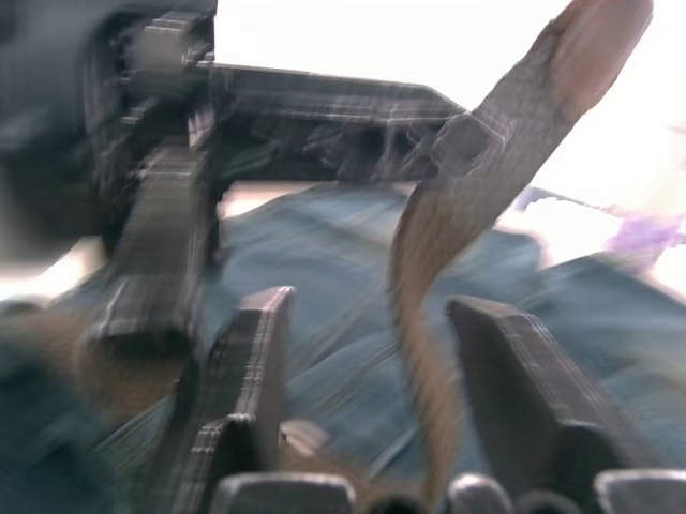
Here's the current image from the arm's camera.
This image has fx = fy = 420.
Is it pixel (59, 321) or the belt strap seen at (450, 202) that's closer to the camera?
the belt strap seen at (450, 202)
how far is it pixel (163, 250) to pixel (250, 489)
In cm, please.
roughly 3.9cm
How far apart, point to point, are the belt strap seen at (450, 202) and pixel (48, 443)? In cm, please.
roughly 15.7cm
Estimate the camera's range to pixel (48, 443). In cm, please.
roughly 14.5cm
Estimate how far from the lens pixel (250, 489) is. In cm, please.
roughly 4.8cm
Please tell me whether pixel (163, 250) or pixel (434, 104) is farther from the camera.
pixel (434, 104)
